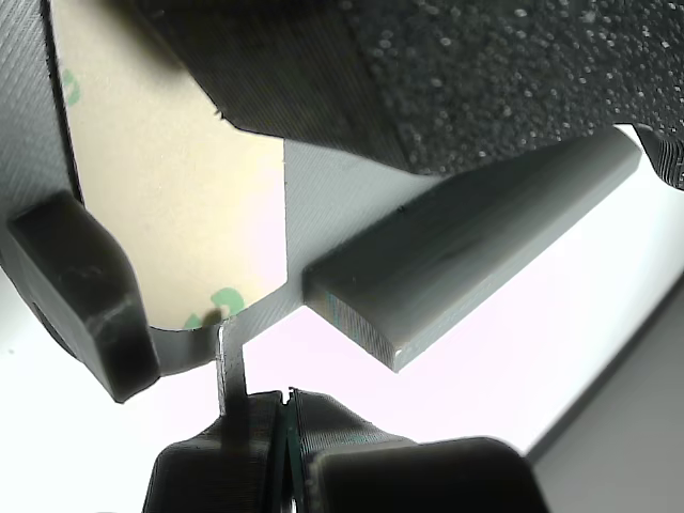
Need the farther of point (63, 143) and point (27, 359) from the camera.
point (27, 359)
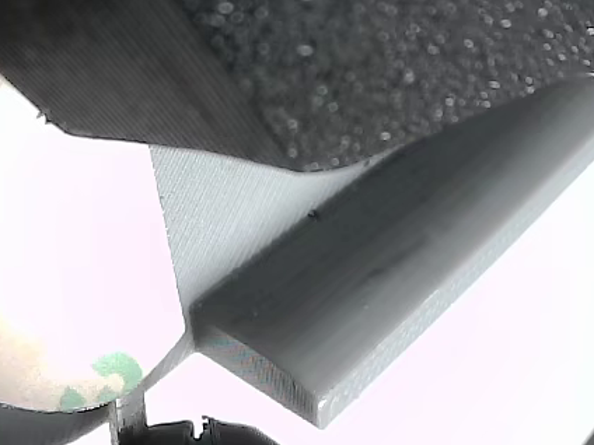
Need the farther of point (244, 114) and point (251, 365) from the camera.
point (251, 365)
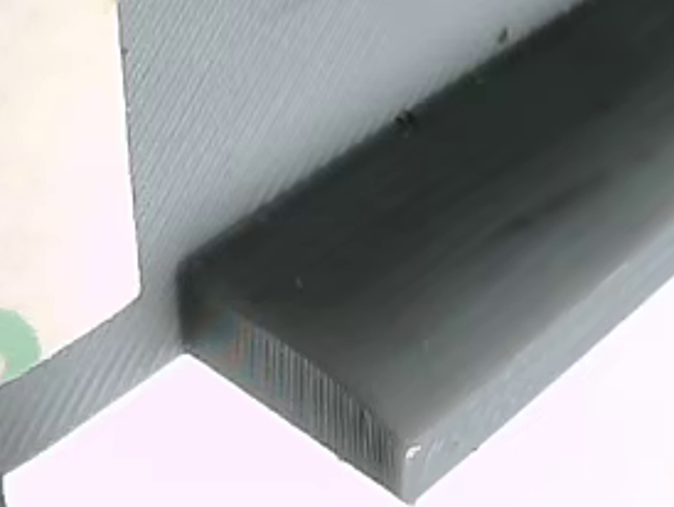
Need the farther of the raised grey bar @ (576, 185) and point (35, 158) from the camera.
the raised grey bar @ (576, 185)
